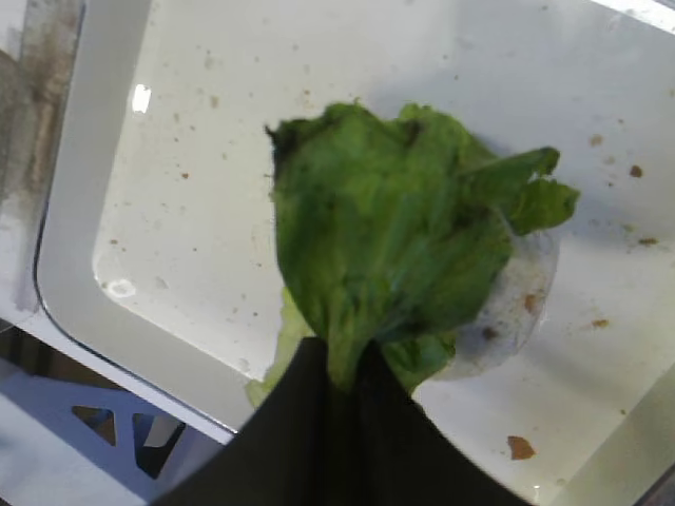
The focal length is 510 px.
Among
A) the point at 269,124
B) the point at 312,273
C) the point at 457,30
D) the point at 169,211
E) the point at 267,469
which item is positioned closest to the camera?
the point at 267,469

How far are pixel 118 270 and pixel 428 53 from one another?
0.170 m

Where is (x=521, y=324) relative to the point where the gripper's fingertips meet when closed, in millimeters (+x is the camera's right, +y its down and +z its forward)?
(65, -2, 65)

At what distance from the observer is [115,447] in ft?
1.470

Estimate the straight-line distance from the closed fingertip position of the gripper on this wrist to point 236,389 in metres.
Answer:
0.134

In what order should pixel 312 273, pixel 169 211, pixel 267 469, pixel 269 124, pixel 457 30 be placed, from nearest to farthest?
pixel 267 469
pixel 312 273
pixel 457 30
pixel 269 124
pixel 169 211

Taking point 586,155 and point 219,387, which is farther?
point 219,387

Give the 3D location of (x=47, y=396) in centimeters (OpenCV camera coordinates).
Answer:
(-21.8, 11.9, 38.8)

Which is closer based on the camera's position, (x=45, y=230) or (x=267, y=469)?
(x=267, y=469)

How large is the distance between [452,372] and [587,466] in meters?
0.070

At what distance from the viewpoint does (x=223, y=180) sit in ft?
0.698

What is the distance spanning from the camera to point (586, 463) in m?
0.209

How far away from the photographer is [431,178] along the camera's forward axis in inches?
4.33

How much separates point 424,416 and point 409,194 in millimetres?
45

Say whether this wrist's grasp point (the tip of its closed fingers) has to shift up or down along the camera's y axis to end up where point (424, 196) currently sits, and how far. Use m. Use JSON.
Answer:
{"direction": "up", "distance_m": 0.042}

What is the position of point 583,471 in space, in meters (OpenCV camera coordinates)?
(0.099, 0.095, 0.211)

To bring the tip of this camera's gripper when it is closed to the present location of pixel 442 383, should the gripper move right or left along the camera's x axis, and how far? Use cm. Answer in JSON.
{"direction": "right", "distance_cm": 4.3}

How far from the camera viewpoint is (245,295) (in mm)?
229

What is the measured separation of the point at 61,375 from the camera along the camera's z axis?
15.52 inches

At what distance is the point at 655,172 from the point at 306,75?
0.123 meters

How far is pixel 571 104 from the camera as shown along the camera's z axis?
0.169 m

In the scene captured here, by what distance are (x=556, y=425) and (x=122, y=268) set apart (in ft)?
0.660

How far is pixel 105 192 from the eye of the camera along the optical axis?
0.231 m

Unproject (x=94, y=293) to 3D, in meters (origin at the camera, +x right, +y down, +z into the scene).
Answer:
(-0.118, 0.027, 0.248)

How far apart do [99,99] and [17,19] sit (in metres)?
0.055

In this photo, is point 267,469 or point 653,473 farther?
point 653,473

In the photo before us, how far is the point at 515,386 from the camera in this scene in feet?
0.677
